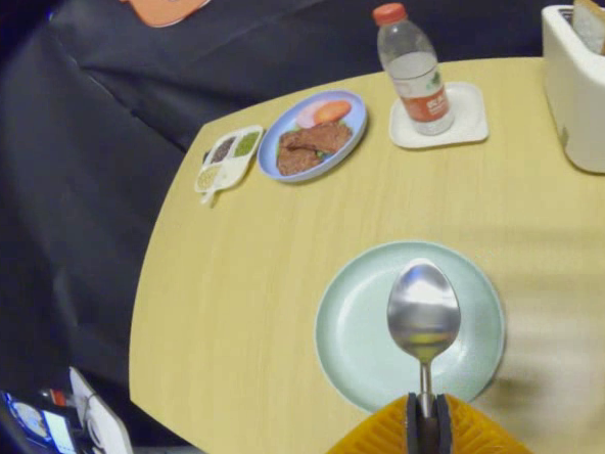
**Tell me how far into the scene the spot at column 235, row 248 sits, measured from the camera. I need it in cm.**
About 52.3 cm.

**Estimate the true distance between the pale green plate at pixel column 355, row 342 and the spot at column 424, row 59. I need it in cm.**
About 37.2 cm.

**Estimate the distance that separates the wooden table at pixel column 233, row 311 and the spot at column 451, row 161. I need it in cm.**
About 38.6 cm.

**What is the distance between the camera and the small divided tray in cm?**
About 64.0 cm.

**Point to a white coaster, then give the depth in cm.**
column 467, row 122, 40.6 cm

